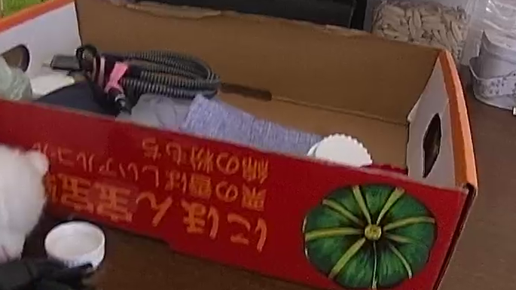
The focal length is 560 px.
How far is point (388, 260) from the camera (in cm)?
24.6
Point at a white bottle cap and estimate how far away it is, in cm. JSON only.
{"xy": [75, 245], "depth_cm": 26.9}
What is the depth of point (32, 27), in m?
0.427
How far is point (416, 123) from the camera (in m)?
0.400
